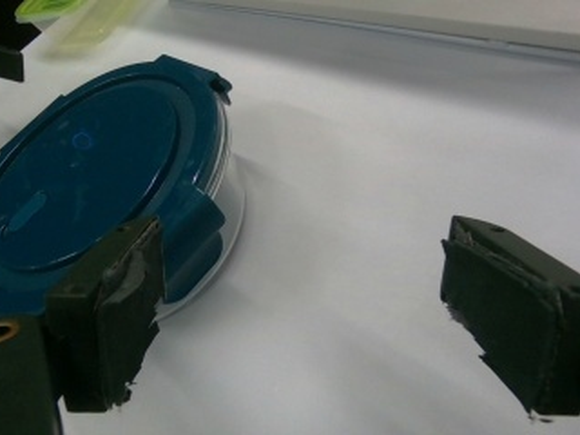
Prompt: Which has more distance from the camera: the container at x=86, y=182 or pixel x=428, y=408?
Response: the container at x=86, y=182

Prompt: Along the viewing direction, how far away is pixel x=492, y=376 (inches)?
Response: approximately 6 in

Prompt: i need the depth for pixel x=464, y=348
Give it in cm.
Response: approximately 16 cm

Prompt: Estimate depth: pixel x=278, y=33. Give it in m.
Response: approximately 0.31 m

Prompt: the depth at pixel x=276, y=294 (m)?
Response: approximately 0.20 m

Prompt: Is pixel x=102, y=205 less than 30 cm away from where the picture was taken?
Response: yes

